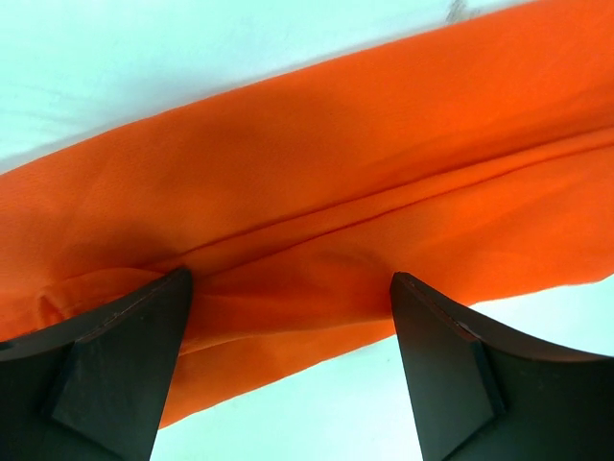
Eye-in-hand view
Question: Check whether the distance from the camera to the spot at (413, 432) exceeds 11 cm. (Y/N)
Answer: Y

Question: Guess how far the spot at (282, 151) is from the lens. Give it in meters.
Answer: About 0.133 m

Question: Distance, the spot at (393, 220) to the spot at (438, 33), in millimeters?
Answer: About 71 mm

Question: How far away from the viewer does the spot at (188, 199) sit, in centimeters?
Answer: About 13.0 cm

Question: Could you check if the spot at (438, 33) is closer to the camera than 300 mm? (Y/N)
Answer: Y

